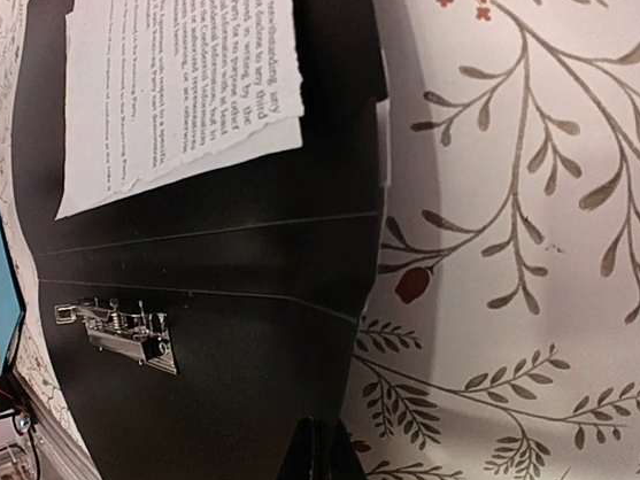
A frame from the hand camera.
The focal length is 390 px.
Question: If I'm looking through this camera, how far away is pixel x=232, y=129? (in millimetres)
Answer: Approx. 107 mm.

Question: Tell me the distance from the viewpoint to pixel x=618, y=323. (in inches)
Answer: Approx. 2.9 in.

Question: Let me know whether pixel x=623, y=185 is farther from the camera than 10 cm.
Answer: No.

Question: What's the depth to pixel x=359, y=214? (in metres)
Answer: Approx. 0.097 m.

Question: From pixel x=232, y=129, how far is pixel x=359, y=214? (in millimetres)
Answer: Approx. 44 mm.

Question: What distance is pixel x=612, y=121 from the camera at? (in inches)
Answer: Approx. 2.7 in.

